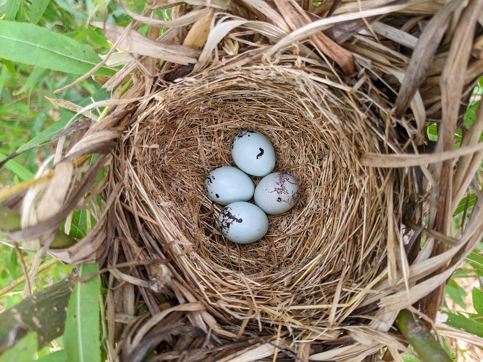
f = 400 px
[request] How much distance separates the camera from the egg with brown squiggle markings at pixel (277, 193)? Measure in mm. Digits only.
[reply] 217
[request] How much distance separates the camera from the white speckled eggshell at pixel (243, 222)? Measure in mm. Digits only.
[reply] 212
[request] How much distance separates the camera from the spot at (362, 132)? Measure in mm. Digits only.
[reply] 166
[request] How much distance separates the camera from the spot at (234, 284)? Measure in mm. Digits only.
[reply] 192
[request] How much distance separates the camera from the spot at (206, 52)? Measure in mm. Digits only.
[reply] 161
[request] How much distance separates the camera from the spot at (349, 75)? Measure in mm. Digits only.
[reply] 161
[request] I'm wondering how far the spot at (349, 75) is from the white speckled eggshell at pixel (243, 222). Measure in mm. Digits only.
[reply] 92
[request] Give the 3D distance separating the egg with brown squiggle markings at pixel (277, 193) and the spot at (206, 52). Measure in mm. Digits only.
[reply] 87
